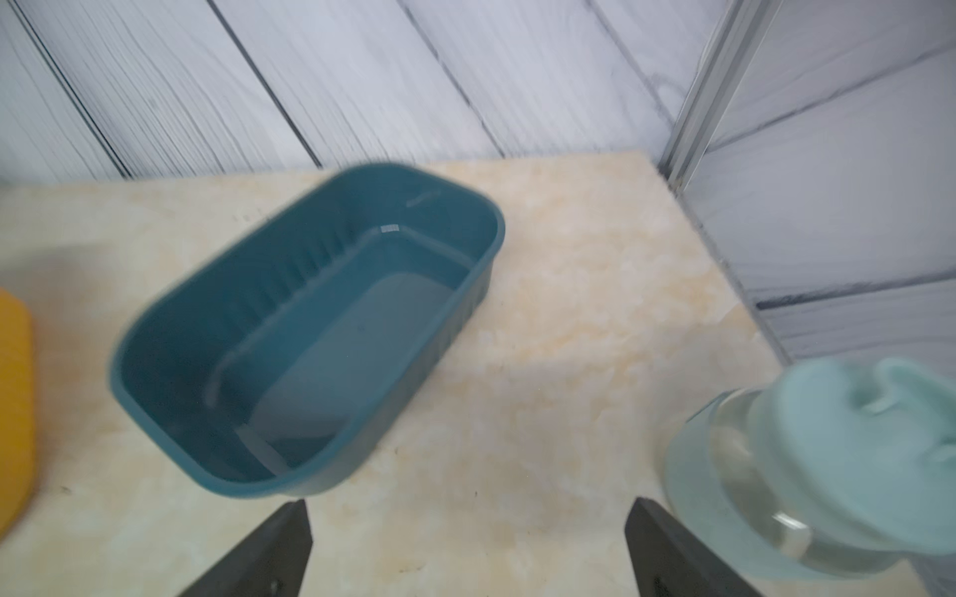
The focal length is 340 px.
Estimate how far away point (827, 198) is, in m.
0.284
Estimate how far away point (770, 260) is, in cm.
31.4
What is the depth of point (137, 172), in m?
0.393
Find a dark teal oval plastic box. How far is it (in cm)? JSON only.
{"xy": [270, 367], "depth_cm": 24.1}
